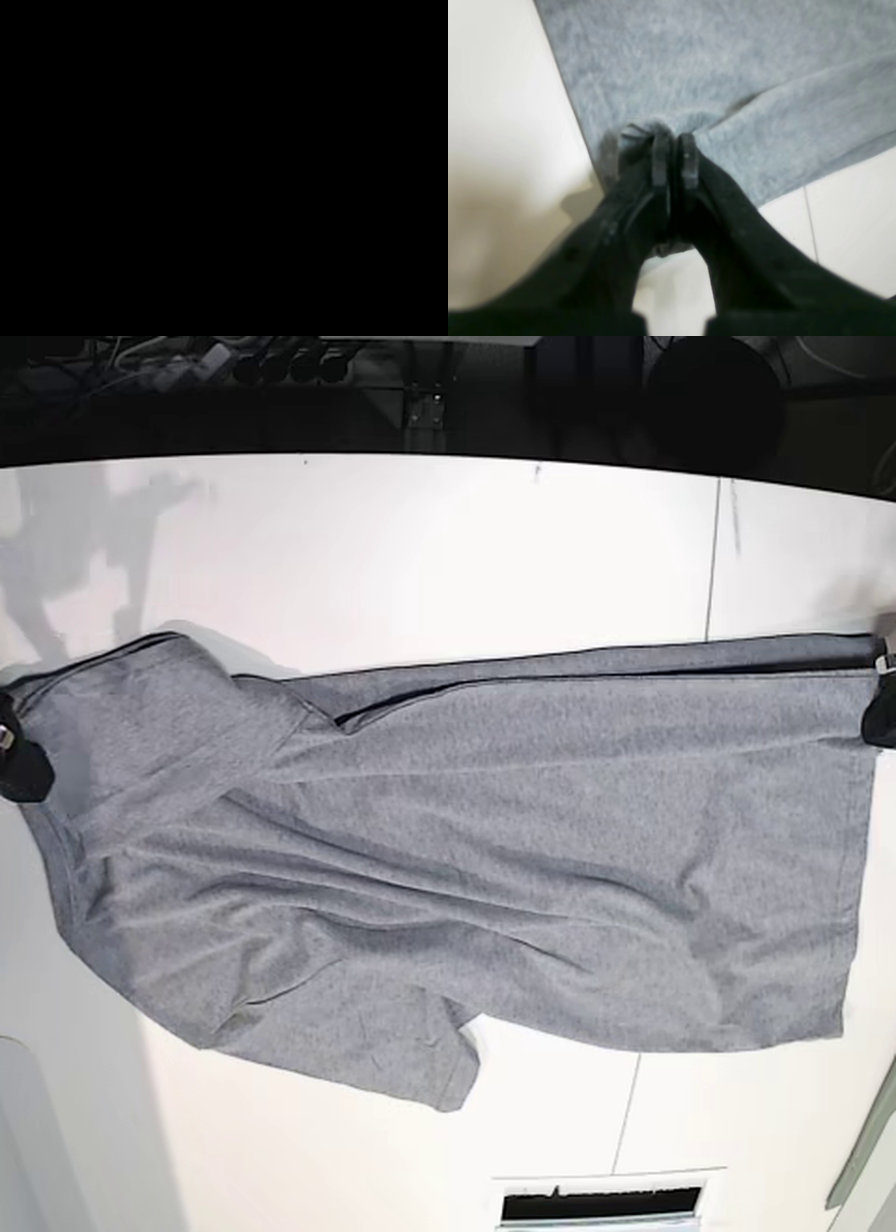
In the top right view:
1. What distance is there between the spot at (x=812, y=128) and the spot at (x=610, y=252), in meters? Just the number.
0.186
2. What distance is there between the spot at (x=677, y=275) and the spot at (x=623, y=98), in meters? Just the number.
0.126
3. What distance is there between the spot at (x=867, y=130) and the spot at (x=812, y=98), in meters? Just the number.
0.059
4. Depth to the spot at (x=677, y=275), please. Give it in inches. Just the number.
7.1
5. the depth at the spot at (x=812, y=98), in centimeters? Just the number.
19.4
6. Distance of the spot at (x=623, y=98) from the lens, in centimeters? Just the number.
16.5
